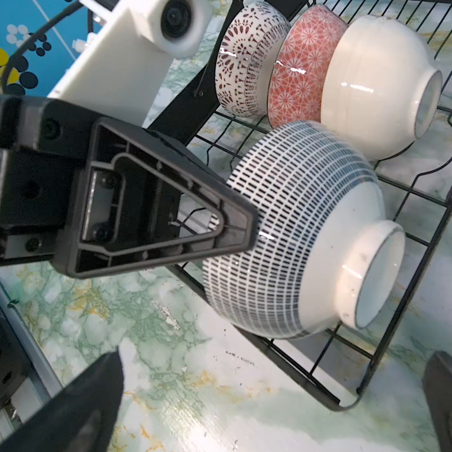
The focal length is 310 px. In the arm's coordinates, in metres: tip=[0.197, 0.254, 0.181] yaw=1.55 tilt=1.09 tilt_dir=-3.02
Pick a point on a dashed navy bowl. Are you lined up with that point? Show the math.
Dashed navy bowl: at (298, 228)
Spot straight below the gripper: (321, 399)
Error right in the picture ≈ 0.011 m (measured in the arm's xy plane; from this camera angle, the point appears left of the landing spot)
Error up in the picture ≈ 0.050 m
Picture right, in the arm's axes = (cos(yaw), sin(yaw)) = (cos(1.55), sin(1.55)) = (0.021, 1.000)
Picture up, in the arm's axes = (-sin(yaw), cos(yaw)) = (-1.000, 0.021)
Move = error right × picture right + error up × picture up = 0.011 × (0.021, 1.000) + 0.050 × (-1.000, 0.021) = (-0.050, 0.012) m
Target = tip + move = (0.197, 0.254) + (-0.050, 0.012) = (0.147, 0.266) m
Length of the move = √((-0.050)² + 0.012²) = 0.051 m
Lined up (within 0.02 m)? 0.051 ≥ 0.02, so no
